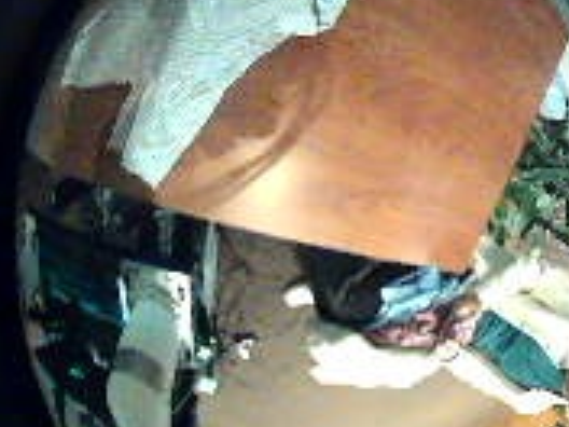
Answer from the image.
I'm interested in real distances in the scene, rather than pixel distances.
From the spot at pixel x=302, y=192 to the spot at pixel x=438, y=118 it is 21 centimeters.
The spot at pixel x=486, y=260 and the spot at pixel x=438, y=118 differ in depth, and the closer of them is the spot at pixel x=438, y=118.
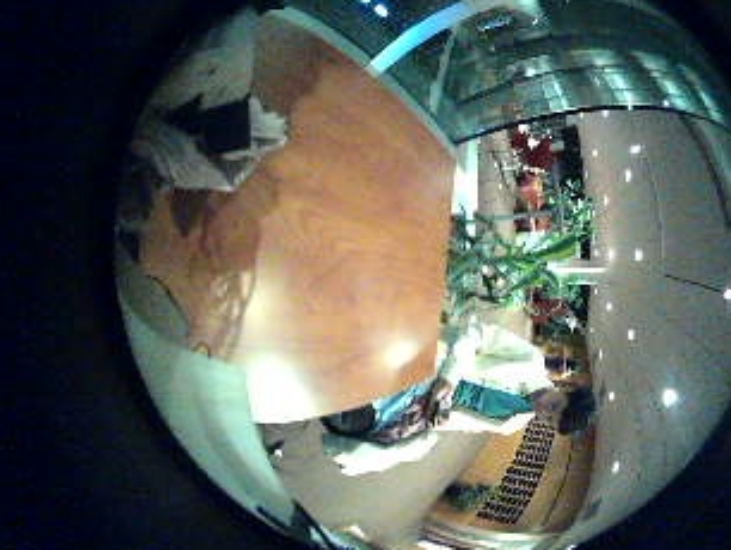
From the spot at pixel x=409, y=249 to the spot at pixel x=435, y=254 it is 9 centimeters.
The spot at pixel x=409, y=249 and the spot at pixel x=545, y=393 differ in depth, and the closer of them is the spot at pixel x=409, y=249.
